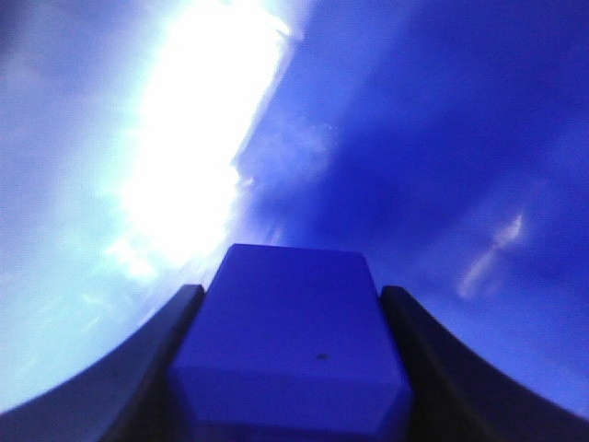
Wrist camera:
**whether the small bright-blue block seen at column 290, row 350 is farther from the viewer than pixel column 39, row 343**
no

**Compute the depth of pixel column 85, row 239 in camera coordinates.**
206 mm

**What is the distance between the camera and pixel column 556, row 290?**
191 mm

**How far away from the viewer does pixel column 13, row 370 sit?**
219 mm

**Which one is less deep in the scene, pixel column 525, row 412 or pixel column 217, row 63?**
pixel column 525, row 412

